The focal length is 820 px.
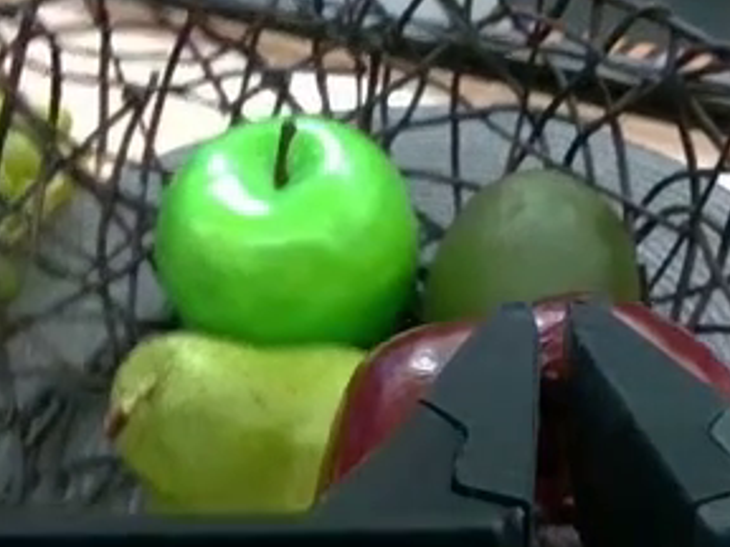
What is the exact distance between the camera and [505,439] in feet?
0.23

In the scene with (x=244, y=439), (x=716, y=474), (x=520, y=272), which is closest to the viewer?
(x=716, y=474)

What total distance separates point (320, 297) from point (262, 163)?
0.158 ft

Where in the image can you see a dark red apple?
[389, 398]

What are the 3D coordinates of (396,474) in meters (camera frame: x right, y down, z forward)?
(0.003, 0.015, 0.065)

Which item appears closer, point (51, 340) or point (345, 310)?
point (345, 310)

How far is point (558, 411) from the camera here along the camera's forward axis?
0.315 ft

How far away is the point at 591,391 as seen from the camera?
0.274ft

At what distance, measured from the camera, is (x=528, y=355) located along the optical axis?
86 millimetres

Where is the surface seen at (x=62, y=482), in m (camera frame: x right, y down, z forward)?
(-0.092, 0.064, 0.278)

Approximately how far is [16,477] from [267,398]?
0.13 meters

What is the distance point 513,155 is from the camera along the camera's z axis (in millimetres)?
297

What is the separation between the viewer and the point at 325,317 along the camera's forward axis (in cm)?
24.2

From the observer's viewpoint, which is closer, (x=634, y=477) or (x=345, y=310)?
(x=634, y=477)

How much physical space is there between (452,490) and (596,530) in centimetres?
3.0

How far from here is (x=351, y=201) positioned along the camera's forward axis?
0.24m

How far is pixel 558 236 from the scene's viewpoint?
0.23 meters

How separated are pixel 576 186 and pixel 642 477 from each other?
0.19 metres
